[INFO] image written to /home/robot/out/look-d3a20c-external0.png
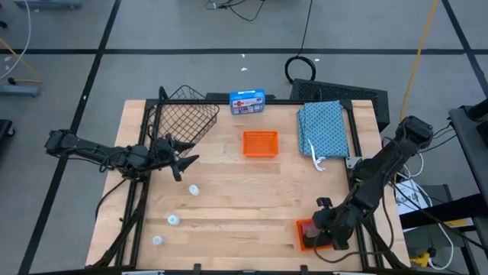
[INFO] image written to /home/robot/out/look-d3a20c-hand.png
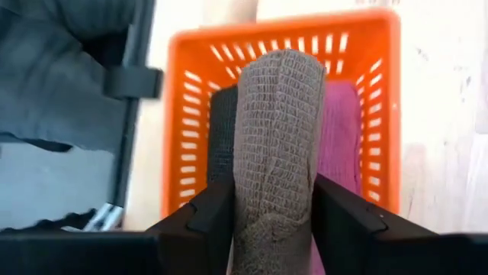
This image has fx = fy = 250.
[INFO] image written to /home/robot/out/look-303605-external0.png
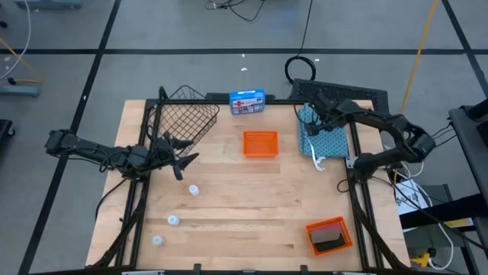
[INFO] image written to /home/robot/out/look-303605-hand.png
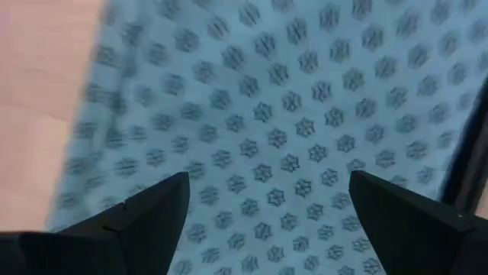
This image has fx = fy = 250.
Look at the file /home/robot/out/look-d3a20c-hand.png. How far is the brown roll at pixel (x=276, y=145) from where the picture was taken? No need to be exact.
8 centimeters.
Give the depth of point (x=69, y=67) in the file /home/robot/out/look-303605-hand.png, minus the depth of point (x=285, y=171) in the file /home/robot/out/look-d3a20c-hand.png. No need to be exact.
7 centimeters.
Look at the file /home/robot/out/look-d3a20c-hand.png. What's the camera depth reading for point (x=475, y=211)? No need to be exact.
13 centimeters.
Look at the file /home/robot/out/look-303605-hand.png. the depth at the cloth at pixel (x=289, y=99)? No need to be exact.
13 centimeters.
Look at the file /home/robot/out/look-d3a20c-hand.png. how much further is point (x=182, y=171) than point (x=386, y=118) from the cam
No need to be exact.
3 centimeters.
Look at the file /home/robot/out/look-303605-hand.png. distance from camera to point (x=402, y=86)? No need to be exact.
13 centimeters.
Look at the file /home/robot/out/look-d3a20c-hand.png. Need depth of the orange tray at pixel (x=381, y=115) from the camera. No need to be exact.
11 centimeters.
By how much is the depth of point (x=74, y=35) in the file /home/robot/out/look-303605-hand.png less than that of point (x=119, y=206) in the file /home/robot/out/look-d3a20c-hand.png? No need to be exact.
6 centimeters.
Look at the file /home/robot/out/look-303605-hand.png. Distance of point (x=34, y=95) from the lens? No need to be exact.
14 centimeters.
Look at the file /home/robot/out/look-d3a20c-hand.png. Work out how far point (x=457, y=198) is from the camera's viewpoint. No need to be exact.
14 centimeters.
